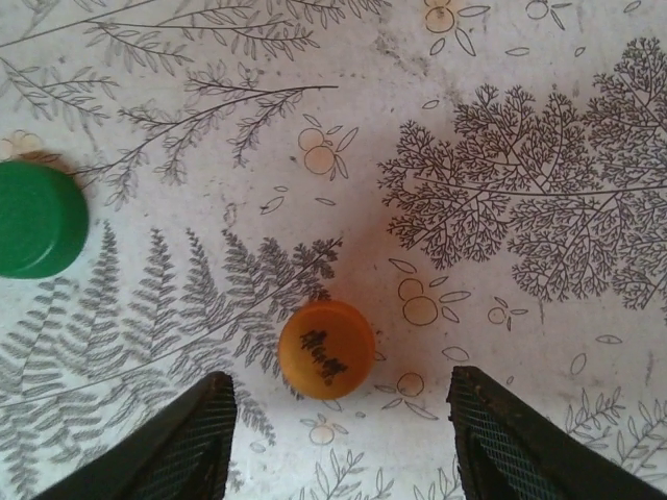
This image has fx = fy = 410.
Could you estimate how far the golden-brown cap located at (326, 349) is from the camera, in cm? approx. 12.2 cm
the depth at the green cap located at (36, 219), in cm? approx. 13.3 cm
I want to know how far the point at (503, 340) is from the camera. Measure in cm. approx. 12.9 cm
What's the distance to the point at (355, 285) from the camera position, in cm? approx. 13.4 cm
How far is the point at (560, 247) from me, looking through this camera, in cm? approx. 12.9 cm
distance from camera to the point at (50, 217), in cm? approx. 13.3 cm
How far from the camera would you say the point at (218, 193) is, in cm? approx. 13.8 cm
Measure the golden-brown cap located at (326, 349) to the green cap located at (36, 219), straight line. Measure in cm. approx. 10.5 cm
